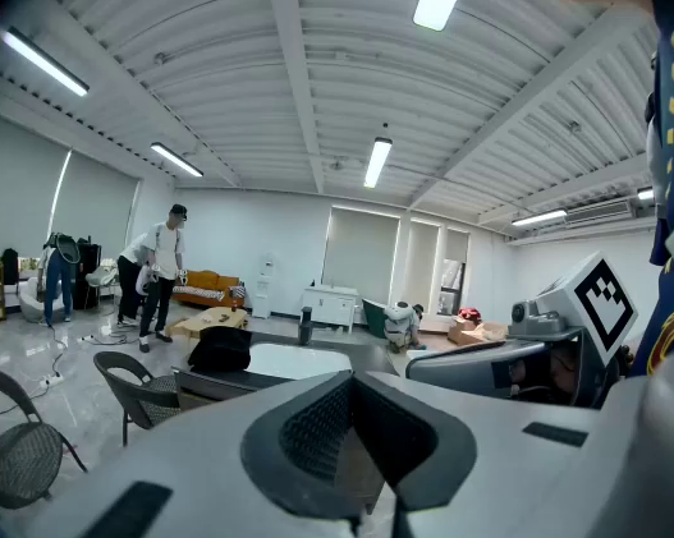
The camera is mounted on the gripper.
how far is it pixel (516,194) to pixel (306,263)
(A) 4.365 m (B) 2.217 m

A

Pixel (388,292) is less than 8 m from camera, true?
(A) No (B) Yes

B

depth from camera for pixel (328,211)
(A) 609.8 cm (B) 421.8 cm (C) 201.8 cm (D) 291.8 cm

B

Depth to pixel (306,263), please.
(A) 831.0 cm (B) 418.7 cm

B

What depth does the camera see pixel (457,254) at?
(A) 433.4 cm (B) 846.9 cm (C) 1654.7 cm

A

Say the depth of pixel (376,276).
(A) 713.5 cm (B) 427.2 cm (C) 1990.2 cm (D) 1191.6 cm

B

